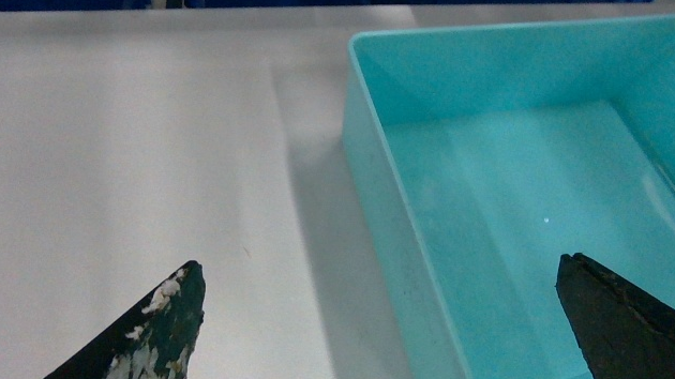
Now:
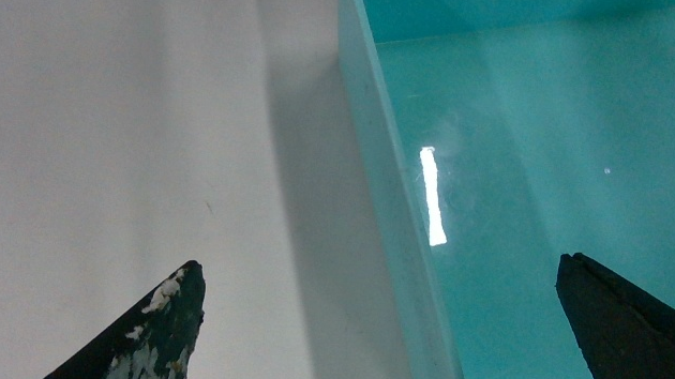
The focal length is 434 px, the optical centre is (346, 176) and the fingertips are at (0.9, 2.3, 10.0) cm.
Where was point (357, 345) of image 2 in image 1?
[369, 358]
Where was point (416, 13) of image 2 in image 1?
[399, 106]
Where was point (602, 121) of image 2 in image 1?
[539, 182]
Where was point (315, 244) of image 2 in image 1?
[331, 280]
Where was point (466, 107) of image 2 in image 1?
[438, 173]
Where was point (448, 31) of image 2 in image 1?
[421, 119]
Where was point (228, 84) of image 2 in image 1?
[257, 158]
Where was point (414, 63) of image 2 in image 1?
[398, 142]
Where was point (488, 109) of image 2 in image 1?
[454, 175]
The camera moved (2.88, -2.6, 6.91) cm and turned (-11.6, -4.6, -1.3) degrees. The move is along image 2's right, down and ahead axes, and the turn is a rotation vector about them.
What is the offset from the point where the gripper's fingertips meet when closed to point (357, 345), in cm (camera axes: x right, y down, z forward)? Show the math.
Match in image 1: (369, 358)
Lens distortion: small
With the camera's turn undone = (369, 358) rotated by (11.6, 4.6, 1.3) degrees = (399, 263)
Shift in y = 263 − 345 = -82 px
Pixels from centre = 263 − 176 = 87 px
Depth = (focal length × move down − pixels from centre × move ahead) ÷ shift = (434 × (-2.6) − 87 × 6.91) ÷ (-82) = (-1128.4 − 601.17) ÷ (-82) = -1729.57 ÷ (-82) = 21.1 cm
Right of the camera = (x − centre x) × depth ÷ focal length = (357 − 346) × 21.1 ÷ 434 = 0.5 cm
Down from the camera = (y − centre y) × depth ÷ focal length = (345 − 176) × 21.1 ÷ 434 = 8.2 cm
From the fingertips = (right, down, depth) − fingertips = (0.5, 8.2, 21.1) − (0.9, 2.3, 10.0) = (-0.4, 5.9, 11.1) cm
Between the fingers? no
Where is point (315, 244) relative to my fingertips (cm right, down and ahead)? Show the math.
Match in image 1: (331, 280)
Lens distortion: small
With the camera's turn undone = (331, 280) rotated by (11.6, 4.6, 1.3) degrees = (365, 190)
Shift in y = 190 − 244 = -54 px
Pixels from centre = 190 − 176 = 14 px
Depth = (focal length × move down − pixels from centre × move ahead) ÷ shift = (434 × (-2.6) − 14 × 6.91) ÷ (-54) = (-1128.4 − 96.74) ÷ (-54) = -1225.14 ÷ (-54) = 22.7 cm
Right of the camera = (x − centre x) × depth ÷ focal length = (315 − 346) × 22.7 ÷ 434 = -1.6 cm
Down from the camera = (y − centre y) × depth ÷ focal length = (244 − 176) × 22.7 ÷ 434 = 3.6 cm
From the fingertips = (right, down, depth) − fingertips = (-1.6, 3.6, 22.7) − (0.9, 2.3, 10.0) = (-2.5, 1.3, 12.7) cm
Between the fingers? no
